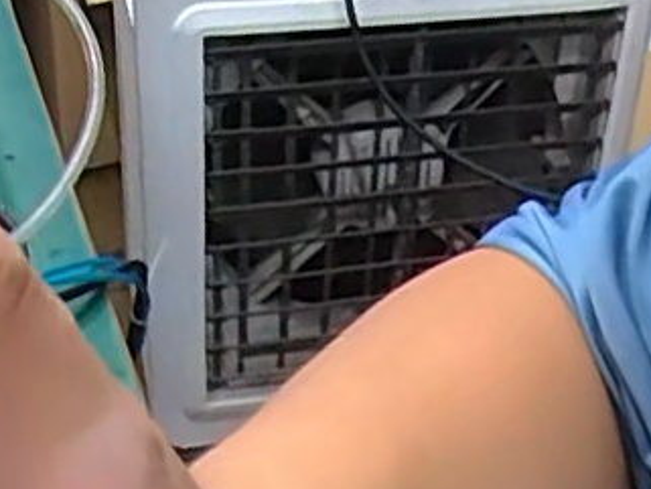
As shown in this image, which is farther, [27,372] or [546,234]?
[546,234]

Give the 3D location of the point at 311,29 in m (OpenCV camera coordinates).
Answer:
(-0.010, -0.155, 0.818)

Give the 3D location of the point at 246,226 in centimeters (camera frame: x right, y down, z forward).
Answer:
(-6.2, -1.5, 90.4)

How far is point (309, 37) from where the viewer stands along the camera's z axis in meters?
0.825

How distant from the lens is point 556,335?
1.169 ft

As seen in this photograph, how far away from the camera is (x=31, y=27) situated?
0.821 metres

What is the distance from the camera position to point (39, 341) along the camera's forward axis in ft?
0.486

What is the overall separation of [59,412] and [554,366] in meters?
0.225

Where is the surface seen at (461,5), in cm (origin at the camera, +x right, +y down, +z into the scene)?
(10.0, -17.6, 84.0)

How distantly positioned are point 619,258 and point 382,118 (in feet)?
1.851

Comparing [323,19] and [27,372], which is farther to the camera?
[323,19]

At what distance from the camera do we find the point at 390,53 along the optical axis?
2.787ft

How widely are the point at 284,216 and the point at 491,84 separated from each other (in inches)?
7.74

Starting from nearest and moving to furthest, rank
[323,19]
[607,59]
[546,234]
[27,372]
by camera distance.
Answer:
[27,372]
[546,234]
[323,19]
[607,59]

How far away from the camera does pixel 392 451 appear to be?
11.11 inches

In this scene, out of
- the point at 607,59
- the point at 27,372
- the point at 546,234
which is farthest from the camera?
the point at 607,59

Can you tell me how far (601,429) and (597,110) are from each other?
24.09 inches

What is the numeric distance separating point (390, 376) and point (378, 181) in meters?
0.627

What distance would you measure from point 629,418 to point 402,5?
20.28 inches

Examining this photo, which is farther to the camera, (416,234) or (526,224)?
(416,234)

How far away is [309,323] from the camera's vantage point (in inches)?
41.13

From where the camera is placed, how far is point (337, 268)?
36.88 inches

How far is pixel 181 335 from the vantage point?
93.7 centimetres
